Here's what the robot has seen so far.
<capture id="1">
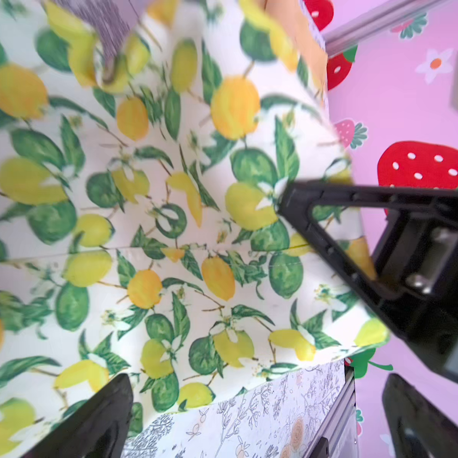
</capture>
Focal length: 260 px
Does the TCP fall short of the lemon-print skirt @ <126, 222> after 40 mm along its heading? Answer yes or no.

Yes.

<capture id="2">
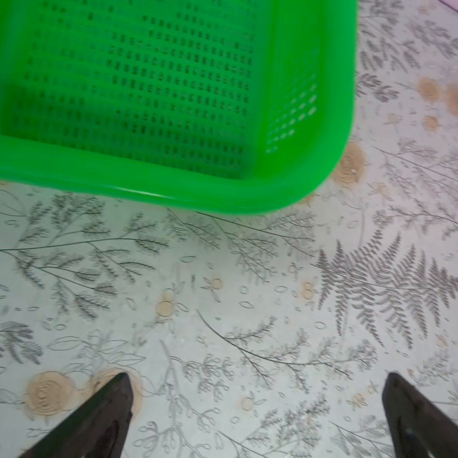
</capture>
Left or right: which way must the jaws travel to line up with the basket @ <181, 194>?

Left.

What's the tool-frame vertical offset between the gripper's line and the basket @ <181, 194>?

51 mm up.

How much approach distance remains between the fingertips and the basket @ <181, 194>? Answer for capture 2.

50 mm.

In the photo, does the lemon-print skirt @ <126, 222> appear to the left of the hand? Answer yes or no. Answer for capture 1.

Yes.

